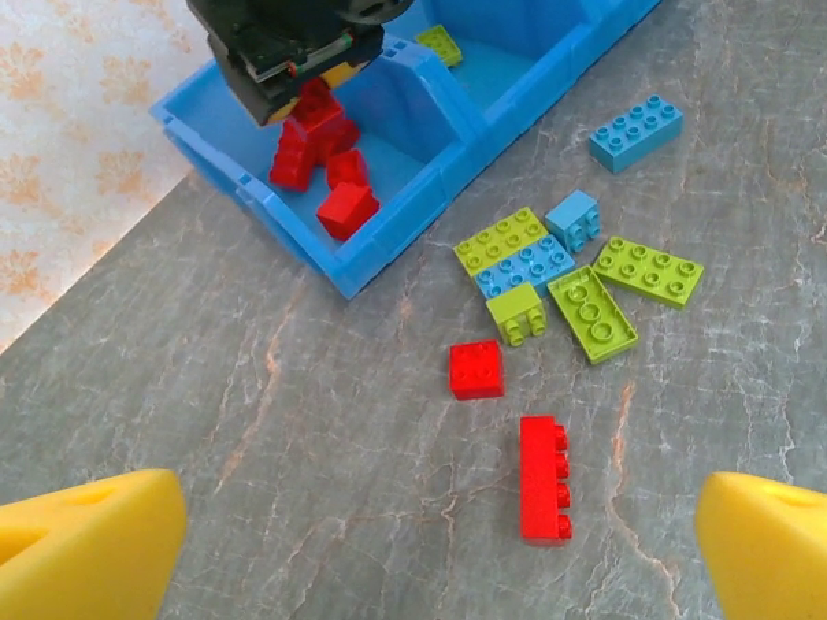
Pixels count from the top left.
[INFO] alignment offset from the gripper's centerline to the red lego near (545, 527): right: 0.054 m and down: 0.150 m
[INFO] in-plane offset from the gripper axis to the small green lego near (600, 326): right: 0.103 m and down: 0.094 m
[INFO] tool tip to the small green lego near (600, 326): 0.272 m
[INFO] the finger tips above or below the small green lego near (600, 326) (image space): below
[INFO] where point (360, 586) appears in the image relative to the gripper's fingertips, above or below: below
